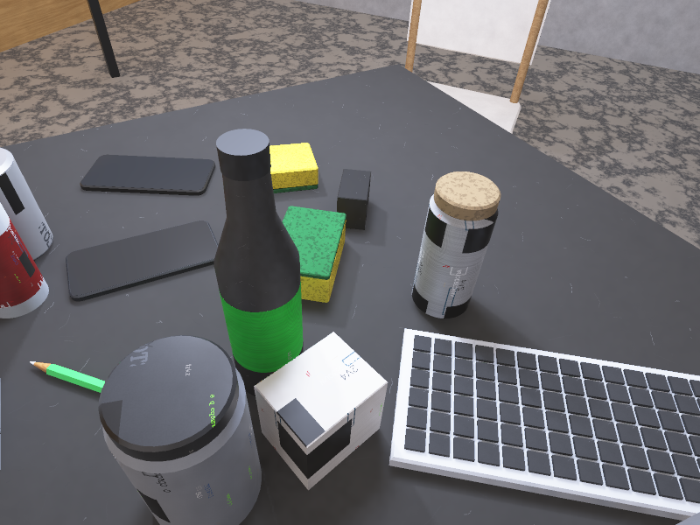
- Which has the larger depth value, the spot at (x=592, y=517) or the jar @ (x=183, y=431)?
a) the spot at (x=592, y=517)
b) the jar @ (x=183, y=431)
- a) the spot at (x=592, y=517)
- Compute the depth of the phone @ (x=149, y=175) in camera coordinates.
a) 47 inches
b) 7 inches
c) 13 inches
d) 25 inches
- d) 25 inches
- Tell me whether the box @ (x=320, y=408) is closer to the camera than the spot at (x=508, y=225).
a) No
b) Yes
- b) Yes
- Which is the closer of the two, the spot at (x=272, y=178) or the spot at (x=553, y=358)?
a) the spot at (x=553, y=358)
b) the spot at (x=272, y=178)
- a) the spot at (x=553, y=358)
- Give the depth of the spot at (x=3, y=143) relative to the camera.
a) 84 inches
b) 780 inches
c) 372 inches
d) 177 inches
- a) 84 inches
